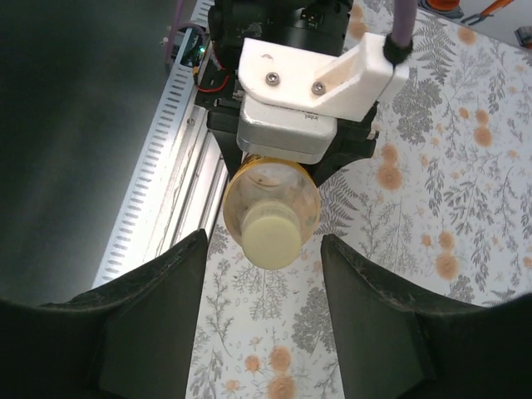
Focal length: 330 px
Input: If the camera focused exactly on the pale yellow cap at <270, 234>, would the metal rail at <170, 174> be blurred because it lies in front of the focus or behind the focus?
Output: Behind the focus
Input: If the screen darkens row by row starting at the bottom, which of the metal rail at <170, 174> or the pale yellow cap at <270, 234> goes dark first?
Output: The pale yellow cap
Input: If the camera moved only as far as the metal rail at <170, 174> is away, would it still fall short of the pale yellow cap at <270, 234>?
Output: No
Input: Cutting a strip off one side of this photo to lose the pale yellow cap at <270, 234> but keep the metal rail at <170, 174>, which side should I cut, right or left?
Output: Right
Input: With image x growing to the right, if the target is the metal rail at <170, 174> and the gripper is at the pale yellow cap at <270, 234>, is the error (target x minus gripper x) positive or negative?
Output: Negative
Input: If this photo were flipped upside down, would the metal rail at <170, 174> appear below the pale yellow cap at <270, 234>?
Output: Yes
